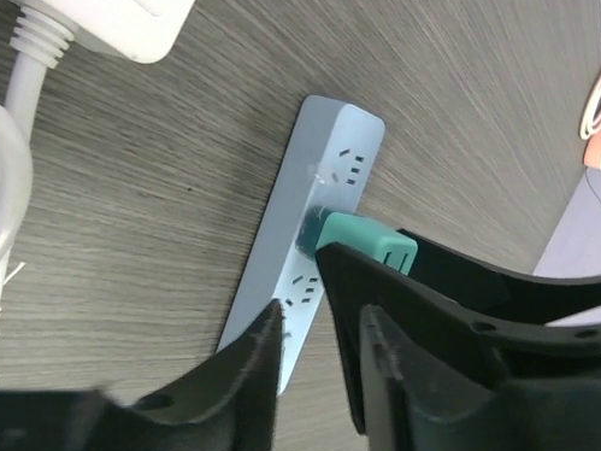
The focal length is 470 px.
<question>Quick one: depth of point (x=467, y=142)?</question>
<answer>The camera is 40.4 cm from point (x=467, y=142).</answer>
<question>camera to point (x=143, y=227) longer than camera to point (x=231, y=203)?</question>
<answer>no</answer>
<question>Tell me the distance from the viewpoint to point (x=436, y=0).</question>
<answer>Close to 29.2 cm.</answer>
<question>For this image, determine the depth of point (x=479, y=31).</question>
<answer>Depth: 34.5 cm.</answer>
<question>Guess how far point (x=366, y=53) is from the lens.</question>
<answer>26.4 cm from the camera.</answer>
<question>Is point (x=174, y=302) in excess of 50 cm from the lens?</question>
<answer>no</answer>
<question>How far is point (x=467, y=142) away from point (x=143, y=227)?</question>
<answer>Roughly 30.0 cm in a straight line.</answer>
